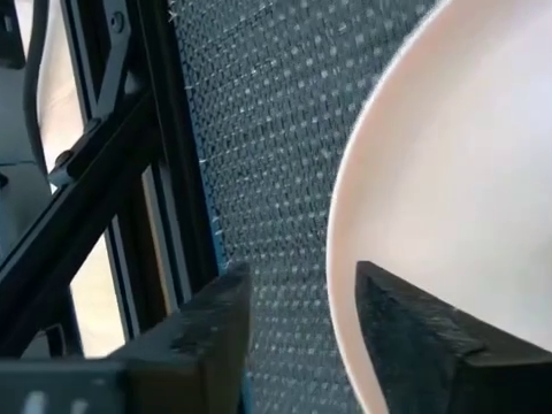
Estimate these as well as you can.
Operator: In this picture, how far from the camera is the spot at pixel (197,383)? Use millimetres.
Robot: The camera is 50 millimeters from the spot at pixel (197,383).
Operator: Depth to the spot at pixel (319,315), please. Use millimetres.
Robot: 162 millimeters from the camera.
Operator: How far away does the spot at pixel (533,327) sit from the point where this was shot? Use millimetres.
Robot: 103 millimeters or so.
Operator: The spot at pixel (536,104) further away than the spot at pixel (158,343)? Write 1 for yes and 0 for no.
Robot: 1
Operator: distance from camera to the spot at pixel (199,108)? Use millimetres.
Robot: About 194 millimeters from the camera.
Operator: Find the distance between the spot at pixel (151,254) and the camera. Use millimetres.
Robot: The depth is 212 millimeters.
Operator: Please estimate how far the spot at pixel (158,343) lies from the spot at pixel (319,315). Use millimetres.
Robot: Around 113 millimeters.
